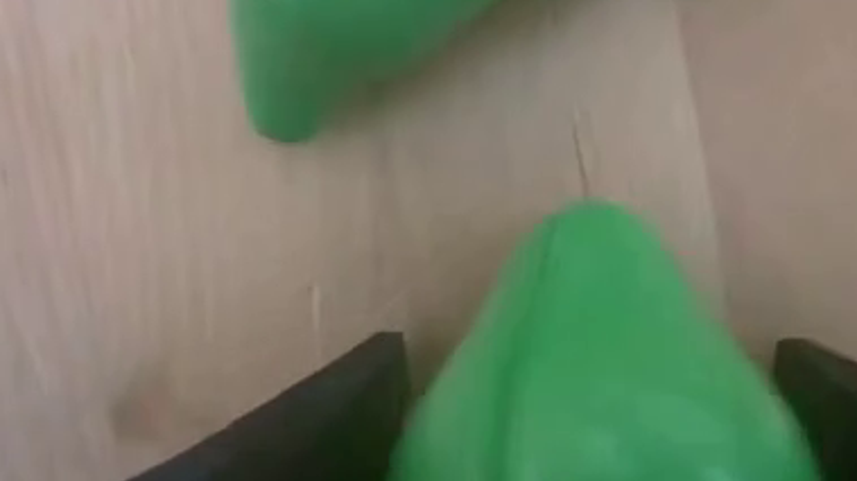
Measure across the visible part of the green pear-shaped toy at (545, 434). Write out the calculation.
Physical size ≈ 4.4 cm
Opposite edges: (405, 434), (801, 434)
Apparent size = 801 - 405 = 396 px
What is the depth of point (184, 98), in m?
0.109
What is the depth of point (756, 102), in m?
0.110
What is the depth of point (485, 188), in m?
0.110
